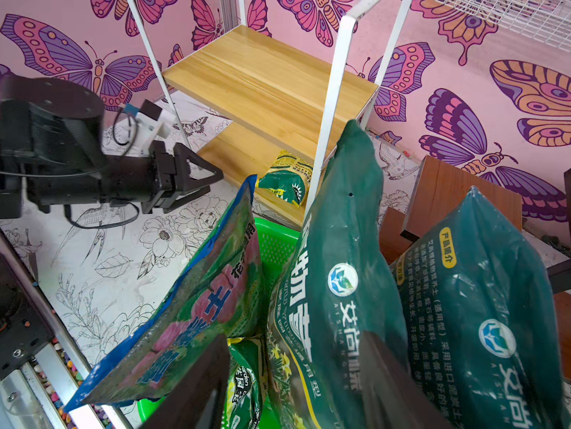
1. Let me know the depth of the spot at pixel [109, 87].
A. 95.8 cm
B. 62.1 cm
B.
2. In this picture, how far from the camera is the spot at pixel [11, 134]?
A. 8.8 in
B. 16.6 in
A.
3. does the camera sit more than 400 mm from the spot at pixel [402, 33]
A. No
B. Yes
B.
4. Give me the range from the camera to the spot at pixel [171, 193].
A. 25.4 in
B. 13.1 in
B.
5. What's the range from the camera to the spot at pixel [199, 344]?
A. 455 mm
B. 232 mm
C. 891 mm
B.
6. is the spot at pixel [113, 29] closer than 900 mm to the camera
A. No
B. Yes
B.
